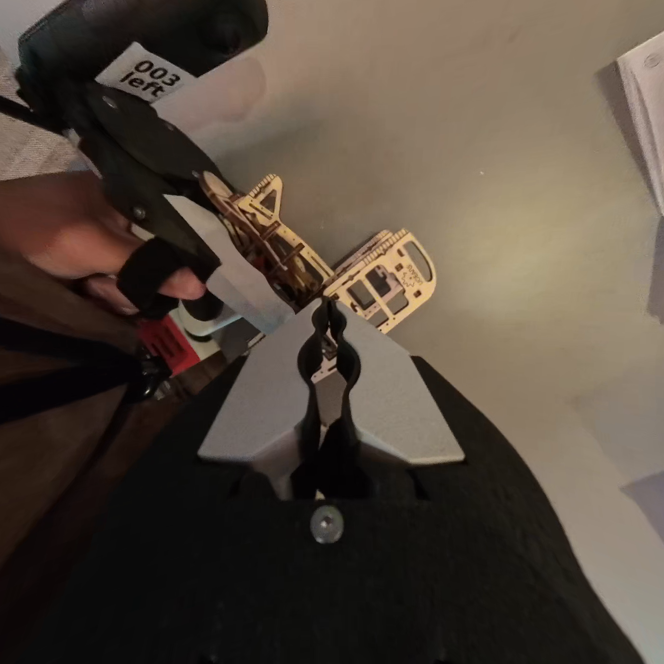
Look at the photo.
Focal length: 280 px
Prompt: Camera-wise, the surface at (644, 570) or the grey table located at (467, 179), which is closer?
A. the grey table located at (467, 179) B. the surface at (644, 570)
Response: A.

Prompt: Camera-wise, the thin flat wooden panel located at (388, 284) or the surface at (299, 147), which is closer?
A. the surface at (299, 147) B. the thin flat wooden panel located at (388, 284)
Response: B.

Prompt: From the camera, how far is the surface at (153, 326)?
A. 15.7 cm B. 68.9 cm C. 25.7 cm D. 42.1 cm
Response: C.

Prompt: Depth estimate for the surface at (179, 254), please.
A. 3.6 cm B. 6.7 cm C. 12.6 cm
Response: C.

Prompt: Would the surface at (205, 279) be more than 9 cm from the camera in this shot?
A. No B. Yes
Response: B.

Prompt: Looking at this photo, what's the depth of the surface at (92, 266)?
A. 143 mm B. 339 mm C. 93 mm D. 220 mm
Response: A.

